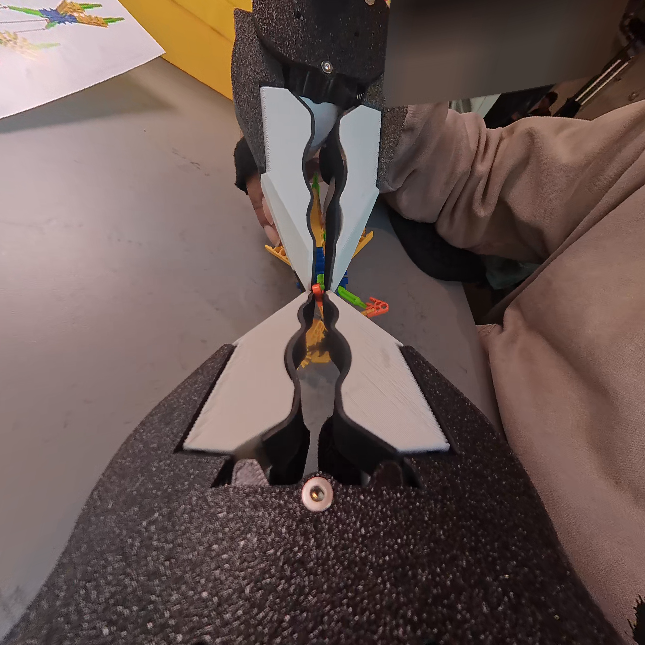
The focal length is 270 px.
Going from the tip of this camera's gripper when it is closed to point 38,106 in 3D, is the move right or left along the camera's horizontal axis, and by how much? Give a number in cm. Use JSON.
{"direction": "left", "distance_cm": 19.5}

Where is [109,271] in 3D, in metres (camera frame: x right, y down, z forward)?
(-0.124, -0.029, 0.158)

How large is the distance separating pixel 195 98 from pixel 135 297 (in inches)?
9.90

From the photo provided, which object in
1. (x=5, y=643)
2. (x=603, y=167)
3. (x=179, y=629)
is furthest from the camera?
(x=603, y=167)

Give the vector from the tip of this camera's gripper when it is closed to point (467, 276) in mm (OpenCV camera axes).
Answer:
(205, -51, 231)

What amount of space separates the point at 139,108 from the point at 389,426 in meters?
0.32

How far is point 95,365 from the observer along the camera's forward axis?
0.439ft

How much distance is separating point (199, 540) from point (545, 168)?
0.40m

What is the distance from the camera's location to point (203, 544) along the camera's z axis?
0.04m

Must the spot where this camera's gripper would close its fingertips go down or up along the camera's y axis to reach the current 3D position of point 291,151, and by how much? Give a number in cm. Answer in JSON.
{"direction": "up", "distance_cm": 7.3}

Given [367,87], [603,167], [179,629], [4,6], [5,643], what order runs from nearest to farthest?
[179,629] < [5,643] < [367,87] < [4,6] < [603,167]

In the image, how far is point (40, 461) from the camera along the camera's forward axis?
110 mm

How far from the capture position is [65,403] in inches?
4.80

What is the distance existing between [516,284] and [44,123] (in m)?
0.55

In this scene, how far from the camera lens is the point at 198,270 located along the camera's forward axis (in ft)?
0.62

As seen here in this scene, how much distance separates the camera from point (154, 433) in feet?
0.22

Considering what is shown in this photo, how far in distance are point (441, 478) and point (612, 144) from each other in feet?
1.22

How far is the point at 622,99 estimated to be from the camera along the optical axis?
3863 millimetres

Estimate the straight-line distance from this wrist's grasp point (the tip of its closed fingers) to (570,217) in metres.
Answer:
0.31

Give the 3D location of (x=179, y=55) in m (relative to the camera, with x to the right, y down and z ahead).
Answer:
(-0.148, -0.277, 0.280)

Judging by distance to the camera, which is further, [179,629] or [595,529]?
[595,529]

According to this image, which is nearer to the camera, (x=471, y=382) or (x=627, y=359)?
(x=627, y=359)

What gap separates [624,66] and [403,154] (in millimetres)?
6698

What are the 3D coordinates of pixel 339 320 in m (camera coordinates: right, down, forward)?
(0.007, -0.001, 0.111)

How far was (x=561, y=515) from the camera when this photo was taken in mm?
210

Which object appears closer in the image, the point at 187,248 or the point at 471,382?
the point at 187,248

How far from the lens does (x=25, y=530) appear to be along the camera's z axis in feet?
0.33
